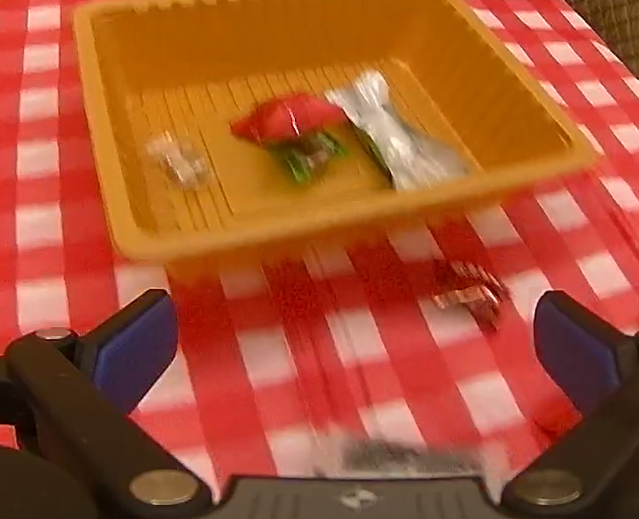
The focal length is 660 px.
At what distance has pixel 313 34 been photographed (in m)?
0.455

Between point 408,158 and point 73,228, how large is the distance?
0.682 feet

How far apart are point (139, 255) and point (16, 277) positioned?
0.110 meters

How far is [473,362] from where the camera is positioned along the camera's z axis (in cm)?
34.4

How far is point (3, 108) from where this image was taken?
1.360ft

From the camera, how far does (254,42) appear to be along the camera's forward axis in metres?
0.442

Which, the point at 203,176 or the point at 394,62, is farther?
the point at 394,62

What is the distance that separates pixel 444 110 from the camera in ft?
1.517

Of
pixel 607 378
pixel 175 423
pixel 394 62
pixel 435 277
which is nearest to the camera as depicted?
pixel 607 378

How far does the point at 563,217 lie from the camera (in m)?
0.416

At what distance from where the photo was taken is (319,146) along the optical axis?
40.4cm

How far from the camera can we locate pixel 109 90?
375 millimetres

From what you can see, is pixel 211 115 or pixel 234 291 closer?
pixel 234 291

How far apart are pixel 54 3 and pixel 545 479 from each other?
55.3 cm

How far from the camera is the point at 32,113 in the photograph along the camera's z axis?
1.364 feet

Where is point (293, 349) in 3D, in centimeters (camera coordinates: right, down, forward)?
(-1.3, 4.6, 33.5)

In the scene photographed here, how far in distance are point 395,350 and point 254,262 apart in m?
0.088

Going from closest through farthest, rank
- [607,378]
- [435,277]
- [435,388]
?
1. [607,378]
2. [435,388]
3. [435,277]

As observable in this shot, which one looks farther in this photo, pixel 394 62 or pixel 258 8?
pixel 394 62

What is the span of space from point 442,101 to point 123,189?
0.261m

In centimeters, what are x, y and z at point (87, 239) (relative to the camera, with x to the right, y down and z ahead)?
(-13.4, -0.8, 36.3)

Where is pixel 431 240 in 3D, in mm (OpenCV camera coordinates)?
(67, -11, 391)
